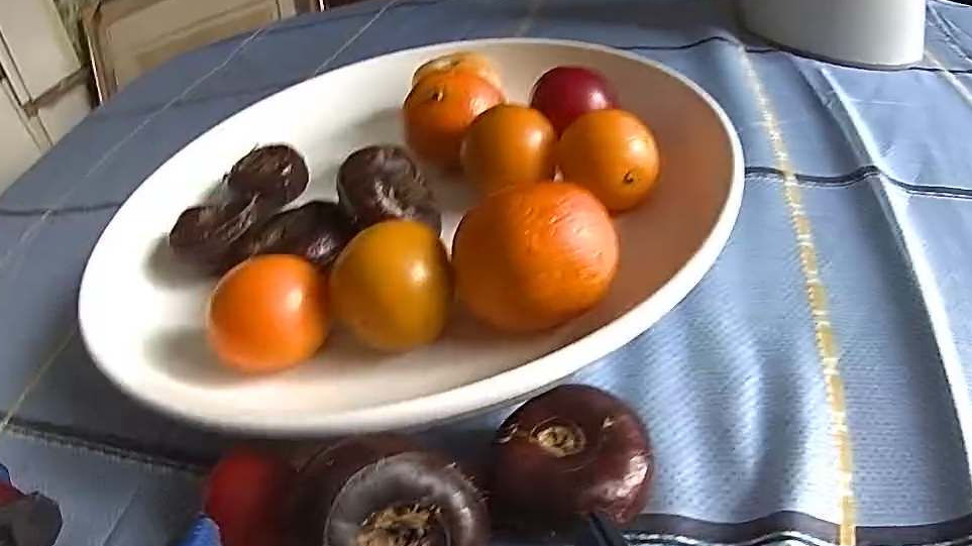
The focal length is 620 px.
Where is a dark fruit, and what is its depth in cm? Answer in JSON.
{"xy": [572, 454], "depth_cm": 13.8}
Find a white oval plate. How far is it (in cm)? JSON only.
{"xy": [140, 308], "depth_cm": 22.9}
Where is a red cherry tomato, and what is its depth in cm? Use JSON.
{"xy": [246, 490], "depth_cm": 14.7}
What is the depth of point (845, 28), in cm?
26.5
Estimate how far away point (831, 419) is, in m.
0.14
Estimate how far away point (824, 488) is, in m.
0.13
